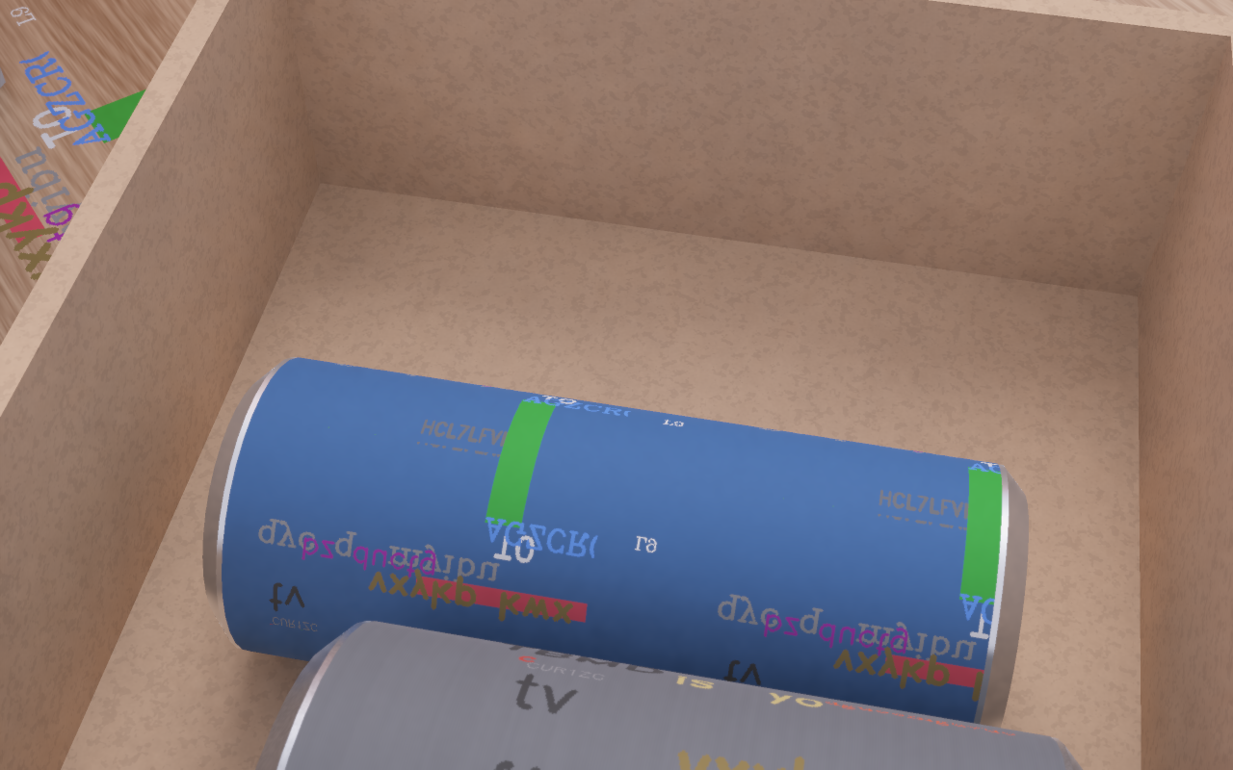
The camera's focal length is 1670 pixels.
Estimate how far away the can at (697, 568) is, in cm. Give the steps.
Physical size ~ 13.3 cm
Endpoints: (208, 494), (1021, 618)
Apparent size = sqrt((1021 - 208)**2 + (618 - 494)**2) = 822 px
Distance = focal length * physical size / apparent size = 1670 * 13.3 / 822 = 27.0 cm
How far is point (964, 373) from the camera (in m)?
0.35
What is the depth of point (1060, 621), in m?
0.32
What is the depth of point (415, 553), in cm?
26.9
